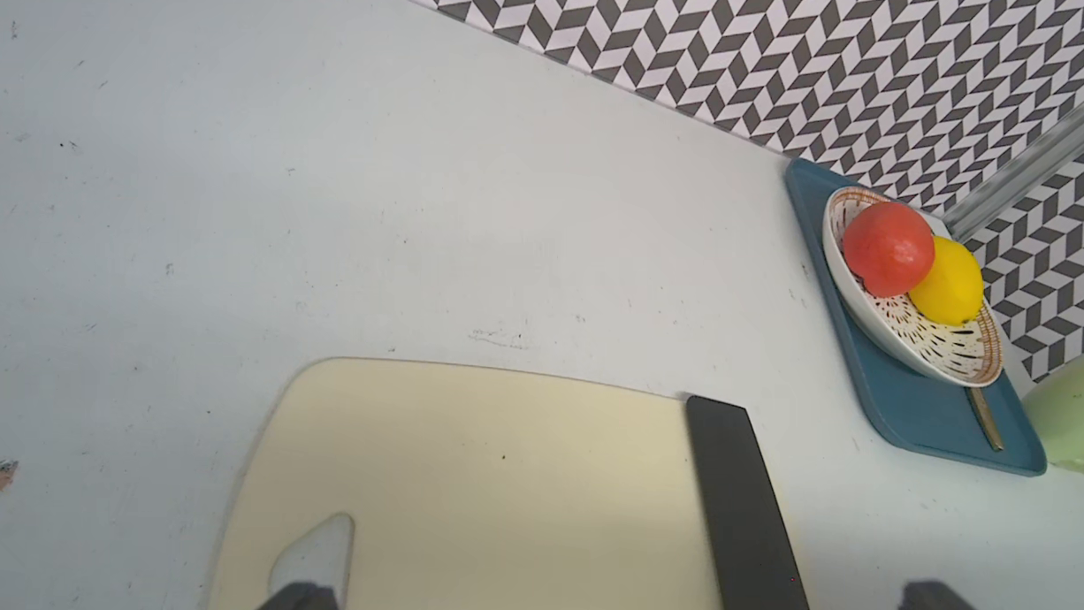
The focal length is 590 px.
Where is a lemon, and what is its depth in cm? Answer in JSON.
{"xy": [950, 293], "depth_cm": 54.1}
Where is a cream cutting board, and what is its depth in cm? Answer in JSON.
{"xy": [530, 591], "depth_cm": 27.4}
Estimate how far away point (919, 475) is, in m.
0.465
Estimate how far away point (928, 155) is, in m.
0.720
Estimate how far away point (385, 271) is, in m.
0.339
